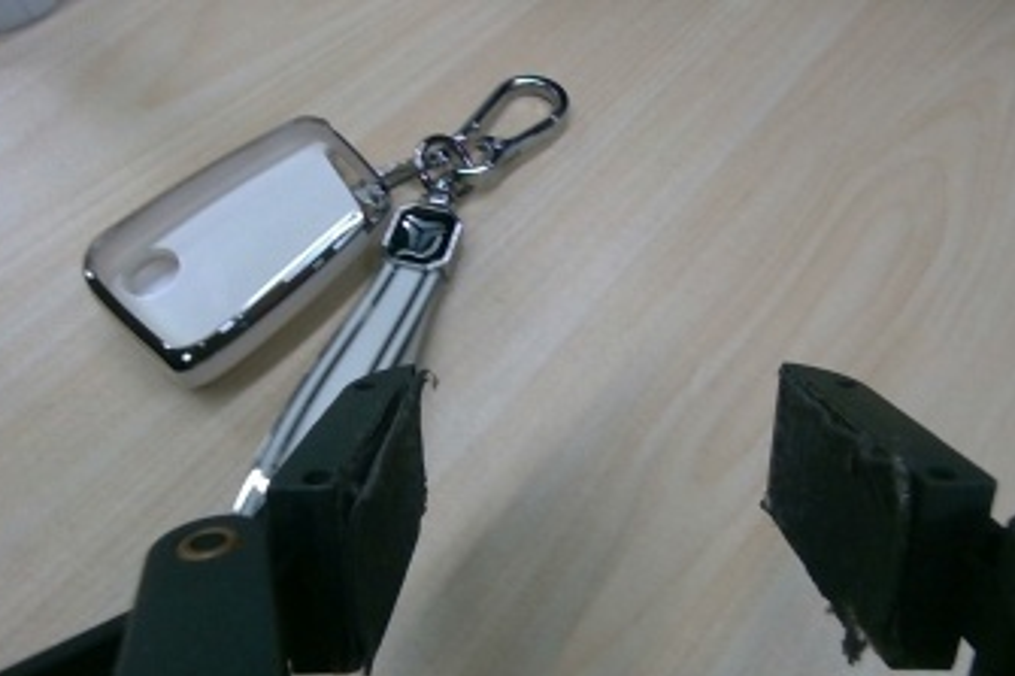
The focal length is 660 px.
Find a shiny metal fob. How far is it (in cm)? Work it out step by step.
Location: (207, 268)
Opposite edges: (132, 329), (351, 147)
Size in pixels = √((351 - 132)² + (329 - 147)²) = 285 px
Actual size ≈ 6.5 cm
Distance = focal length · actual size / size in pixels = 660 · 6.5 / 285 = 15.1 cm
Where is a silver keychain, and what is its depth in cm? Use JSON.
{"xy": [462, 159], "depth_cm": 17.3}
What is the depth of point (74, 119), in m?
0.178
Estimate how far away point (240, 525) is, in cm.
6.8
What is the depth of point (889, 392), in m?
0.155
